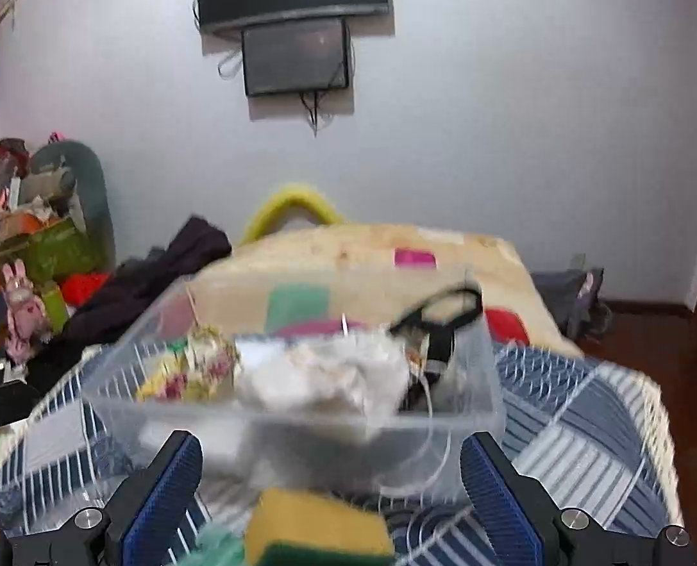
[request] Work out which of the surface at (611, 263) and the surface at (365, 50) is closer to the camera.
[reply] the surface at (365, 50)
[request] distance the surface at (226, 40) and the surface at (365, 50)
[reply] around 0.55 m
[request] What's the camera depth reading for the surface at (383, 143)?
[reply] around 1.50 m
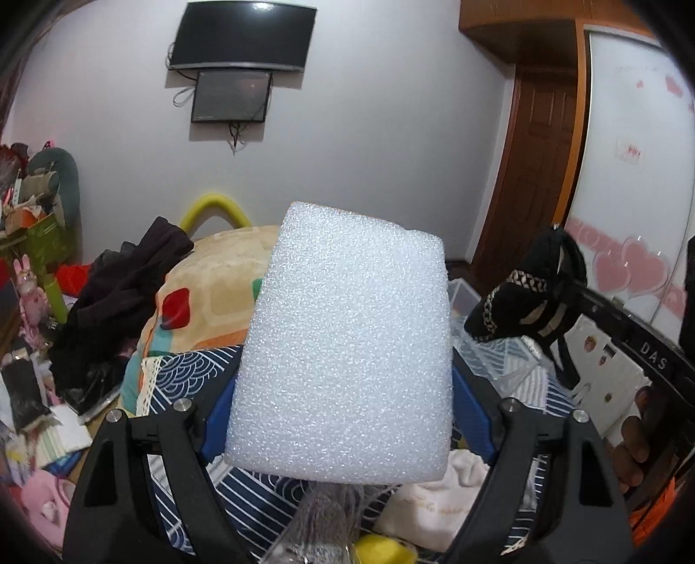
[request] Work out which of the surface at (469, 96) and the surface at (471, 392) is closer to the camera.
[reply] the surface at (471, 392)
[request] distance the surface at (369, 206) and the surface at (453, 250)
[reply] around 1.01 m
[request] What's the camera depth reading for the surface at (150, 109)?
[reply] around 0.88 m
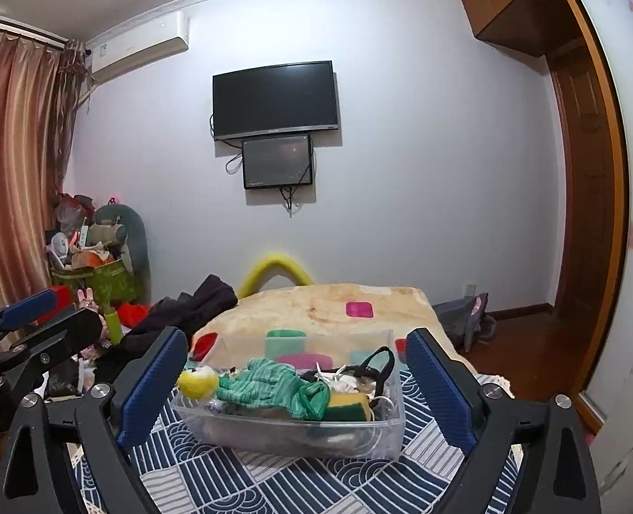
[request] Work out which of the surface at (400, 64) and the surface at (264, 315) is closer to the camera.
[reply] the surface at (264, 315)
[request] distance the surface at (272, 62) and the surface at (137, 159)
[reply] around 1.10 m
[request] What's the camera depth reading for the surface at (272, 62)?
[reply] around 1.44 m
